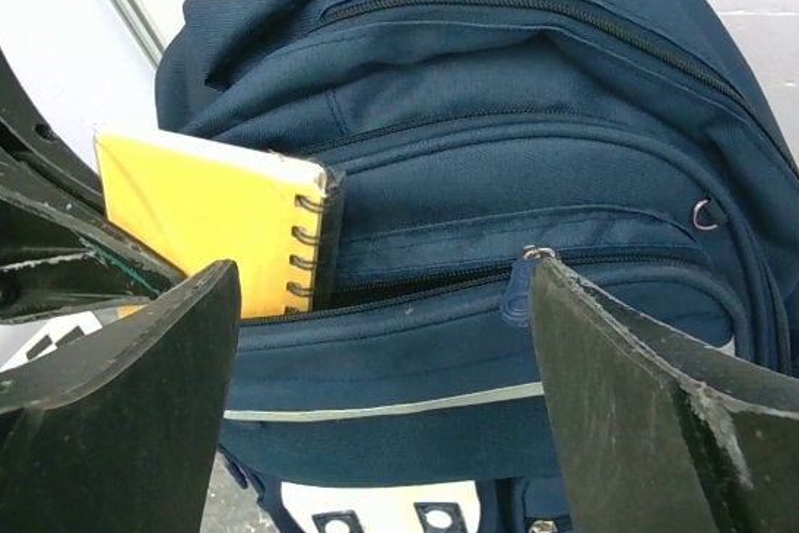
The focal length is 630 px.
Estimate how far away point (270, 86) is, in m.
0.230
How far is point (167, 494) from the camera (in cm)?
10.0
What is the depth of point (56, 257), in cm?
23.5
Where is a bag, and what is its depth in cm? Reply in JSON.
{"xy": [460, 44], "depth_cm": 21.8}
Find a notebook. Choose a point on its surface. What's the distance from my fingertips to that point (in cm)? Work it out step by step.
Where the fingertips would meet: pixel (384, 270), depth ≈ 15.0 cm
Notebook: pixel (215, 200), depth ≈ 21.9 cm
Ahead = object depth - fingertip depth = 21.9 - 15.0 = 6.9 cm
Right of the fingertips ≈ -5.9 cm
Down from the fingertips ≈ -1.6 cm
Total distance = √(ahead² + right² + down²) = √(6.9² + (-5.9)² + (-1.6)²) = 9.2 cm
